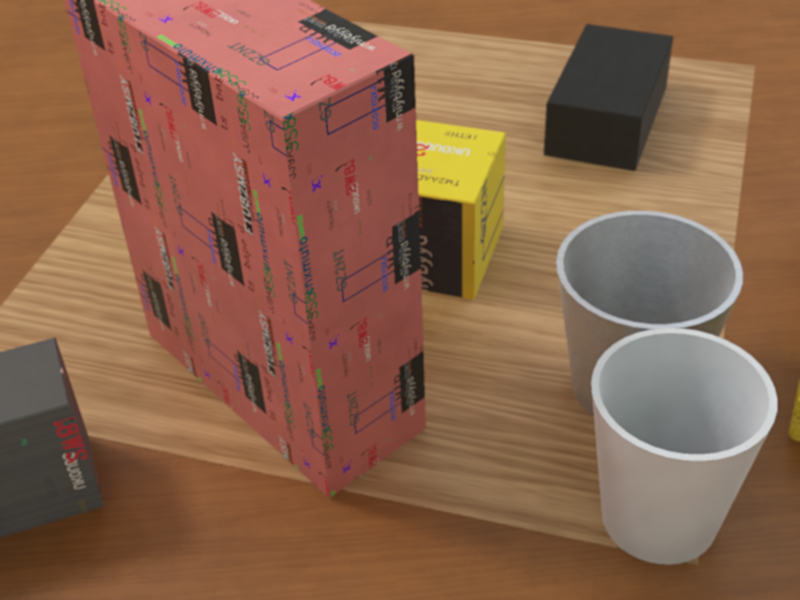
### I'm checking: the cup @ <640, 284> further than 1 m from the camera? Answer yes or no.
no

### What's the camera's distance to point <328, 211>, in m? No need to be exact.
roughly 0.43 m

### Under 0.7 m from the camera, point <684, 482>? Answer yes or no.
yes

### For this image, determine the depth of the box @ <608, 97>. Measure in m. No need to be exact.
roughly 0.70 m

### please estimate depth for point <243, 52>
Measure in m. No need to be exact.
roughly 0.42 m

